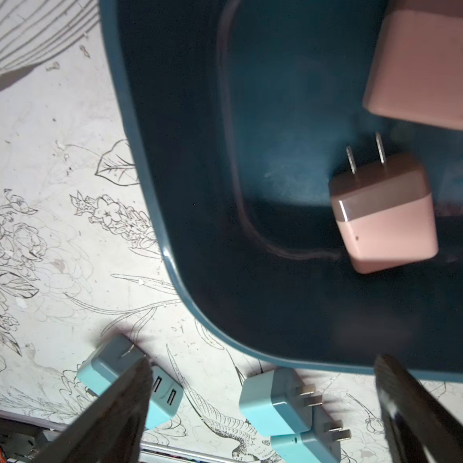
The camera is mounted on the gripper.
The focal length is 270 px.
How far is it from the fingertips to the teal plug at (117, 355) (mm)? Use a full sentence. The separation between the fingertips and the teal plug at (117, 355) measures 181 millimeters.
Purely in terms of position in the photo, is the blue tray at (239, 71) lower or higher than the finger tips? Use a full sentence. The blue tray at (239, 71) is higher in the photo.
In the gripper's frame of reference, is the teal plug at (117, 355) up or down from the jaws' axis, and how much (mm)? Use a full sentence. The TCP, moving up or down in gripper coordinates to center on the teal plug at (117, 355), needs to go 102 millimeters down.
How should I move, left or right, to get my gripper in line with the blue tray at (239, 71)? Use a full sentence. To bring the tool in line with the blue tray at (239, 71), nudge it left.
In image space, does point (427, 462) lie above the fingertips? No.
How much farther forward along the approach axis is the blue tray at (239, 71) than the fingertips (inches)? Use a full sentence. The blue tray at (239, 71) lies ahead of the gripper tips, along the gripper axis, by 3.4 inches.
